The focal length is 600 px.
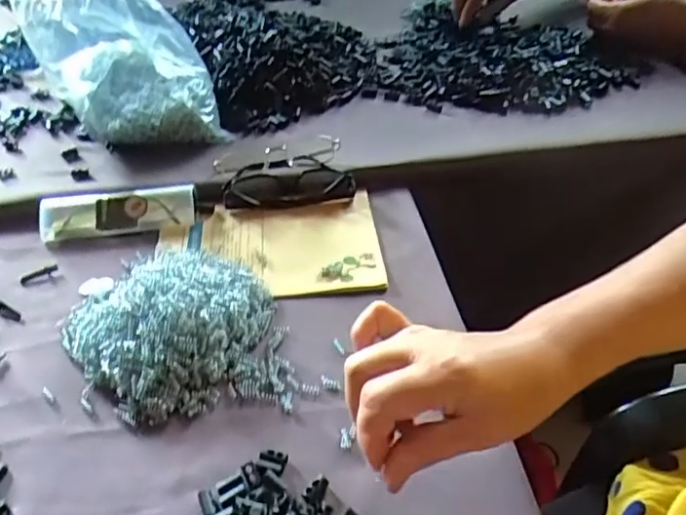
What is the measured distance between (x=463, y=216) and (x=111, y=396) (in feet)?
1.28

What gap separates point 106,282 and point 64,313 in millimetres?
45

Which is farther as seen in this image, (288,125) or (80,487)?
(288,125)

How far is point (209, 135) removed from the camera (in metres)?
0.68

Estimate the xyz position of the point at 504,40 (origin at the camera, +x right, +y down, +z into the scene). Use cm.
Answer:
(22.0, -29.8, 84.0)

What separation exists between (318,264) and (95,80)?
369 millimetres

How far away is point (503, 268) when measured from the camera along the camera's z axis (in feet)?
2.24

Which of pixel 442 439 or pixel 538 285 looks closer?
pixel 442 439

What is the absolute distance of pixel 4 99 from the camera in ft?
2.61

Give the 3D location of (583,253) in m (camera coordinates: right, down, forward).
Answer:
(0.268, -0.005, 0.692)

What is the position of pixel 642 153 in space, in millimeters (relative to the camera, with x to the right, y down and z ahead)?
(320, -111, 667)

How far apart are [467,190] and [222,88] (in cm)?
33.5

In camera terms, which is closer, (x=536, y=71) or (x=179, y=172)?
(x=179, y=172)

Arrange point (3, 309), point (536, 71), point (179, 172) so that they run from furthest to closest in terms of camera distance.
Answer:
point (536, 71), point (179, 172), point (3, 309)

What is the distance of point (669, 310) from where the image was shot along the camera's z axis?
14.97 inches

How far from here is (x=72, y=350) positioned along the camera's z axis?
0.47 meters

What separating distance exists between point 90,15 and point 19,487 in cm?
52.5

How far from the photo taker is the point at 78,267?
0.55 m

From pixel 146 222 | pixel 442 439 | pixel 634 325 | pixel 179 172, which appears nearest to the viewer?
pixel 442 439

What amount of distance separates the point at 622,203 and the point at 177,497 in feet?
1.81

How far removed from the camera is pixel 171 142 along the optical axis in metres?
0.66

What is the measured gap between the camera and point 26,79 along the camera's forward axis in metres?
0.85

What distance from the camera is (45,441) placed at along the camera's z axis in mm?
415
